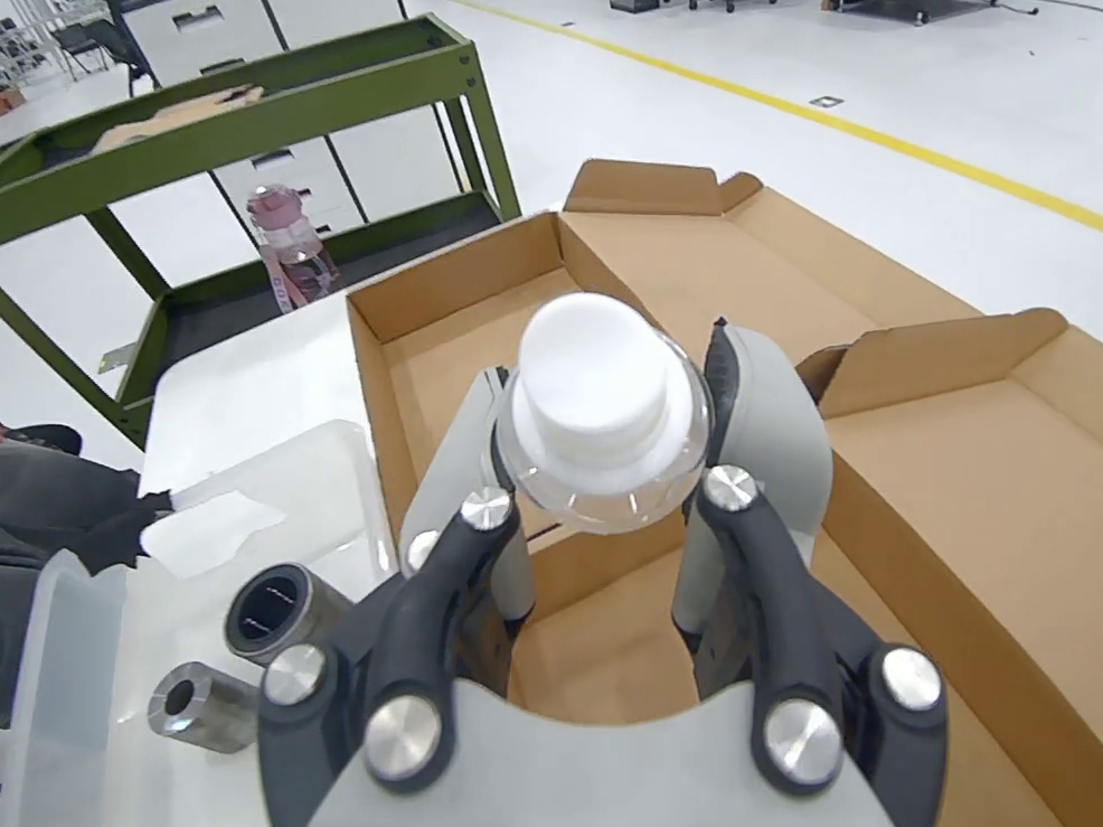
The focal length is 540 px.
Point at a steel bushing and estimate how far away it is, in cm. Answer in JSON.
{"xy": [194, 706], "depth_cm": 26.9}
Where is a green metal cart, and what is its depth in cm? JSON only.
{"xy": [208, 139], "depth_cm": 60.2}
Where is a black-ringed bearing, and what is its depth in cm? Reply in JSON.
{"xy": [270, 612], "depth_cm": 30.0}
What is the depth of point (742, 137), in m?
2.147
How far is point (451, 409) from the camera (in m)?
0.454
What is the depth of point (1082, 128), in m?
1.879
